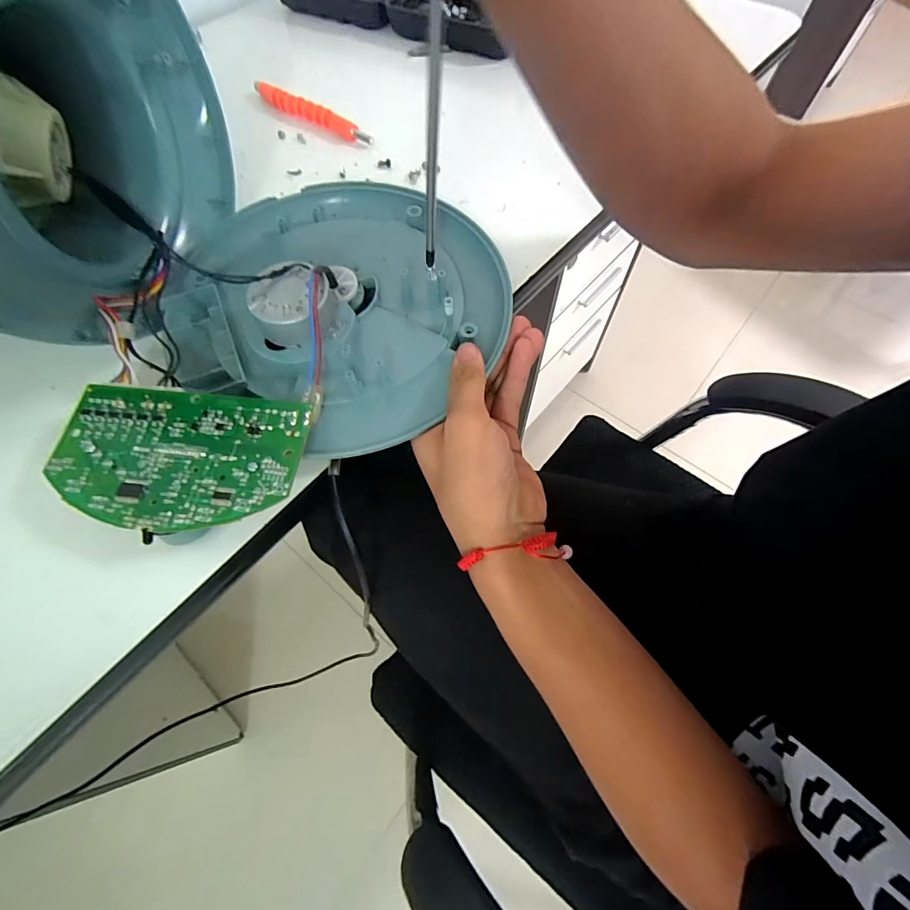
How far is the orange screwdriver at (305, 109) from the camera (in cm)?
42.3
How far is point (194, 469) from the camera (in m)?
0.227
